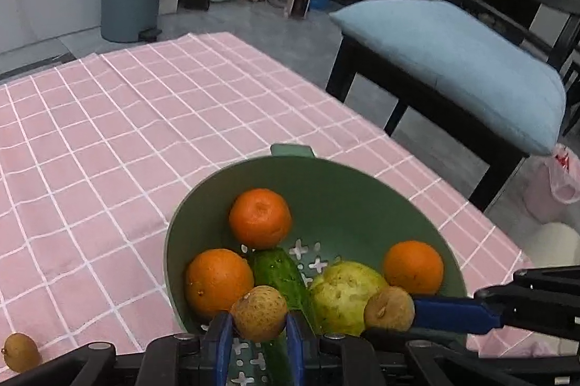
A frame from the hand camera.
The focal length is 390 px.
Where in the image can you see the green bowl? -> x=346, y=191
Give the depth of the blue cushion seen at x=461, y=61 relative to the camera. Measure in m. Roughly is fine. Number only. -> 0.52
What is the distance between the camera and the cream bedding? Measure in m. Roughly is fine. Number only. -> Cream bedding not found.
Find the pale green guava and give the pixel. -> x=341, y=296
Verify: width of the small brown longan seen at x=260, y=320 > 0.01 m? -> Yes.
